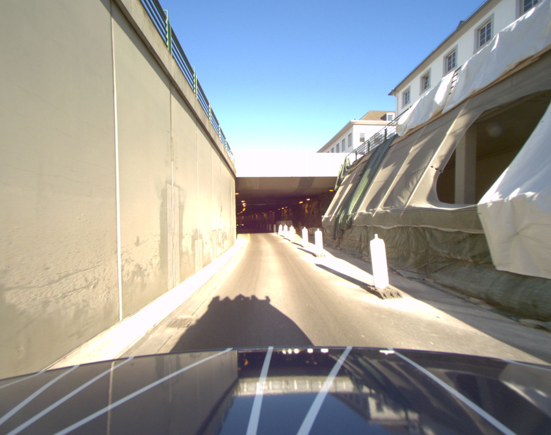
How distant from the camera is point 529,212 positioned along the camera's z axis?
11.5ft

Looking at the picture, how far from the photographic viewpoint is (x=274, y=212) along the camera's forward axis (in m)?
66.0

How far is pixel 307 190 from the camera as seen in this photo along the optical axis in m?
20.7

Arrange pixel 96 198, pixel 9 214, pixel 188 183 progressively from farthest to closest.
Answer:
pixel 188 183 → pixel 96 198 → pixel 9 214

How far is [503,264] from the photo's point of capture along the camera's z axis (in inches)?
155

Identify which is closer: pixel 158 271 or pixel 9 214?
pixel 9 214

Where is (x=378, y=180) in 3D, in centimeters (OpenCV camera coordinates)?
(452, -163, 1042)

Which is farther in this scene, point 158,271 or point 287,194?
point 287,194

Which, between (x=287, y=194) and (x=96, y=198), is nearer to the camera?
(x=96, y=198)

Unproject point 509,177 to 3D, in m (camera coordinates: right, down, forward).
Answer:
(4.15, -0.71, 4.26)

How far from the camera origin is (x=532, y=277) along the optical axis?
3564mm

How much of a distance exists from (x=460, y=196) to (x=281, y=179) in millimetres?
11657

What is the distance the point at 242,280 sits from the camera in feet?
23.5

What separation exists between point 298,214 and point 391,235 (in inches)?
1245

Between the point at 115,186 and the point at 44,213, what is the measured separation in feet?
3.95

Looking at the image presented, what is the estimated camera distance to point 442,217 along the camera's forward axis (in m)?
5.10

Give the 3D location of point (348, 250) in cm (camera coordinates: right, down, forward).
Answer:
(376, 176, 1203)

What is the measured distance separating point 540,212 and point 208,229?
8.30 metres

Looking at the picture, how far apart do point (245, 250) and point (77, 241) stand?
12.5 meters

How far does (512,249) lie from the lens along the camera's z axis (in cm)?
382

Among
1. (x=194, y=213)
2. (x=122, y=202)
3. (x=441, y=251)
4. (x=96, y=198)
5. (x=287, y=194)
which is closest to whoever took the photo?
(x=96, y=198)

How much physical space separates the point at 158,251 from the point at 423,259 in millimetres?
6569

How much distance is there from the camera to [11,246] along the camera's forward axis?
6.77ft
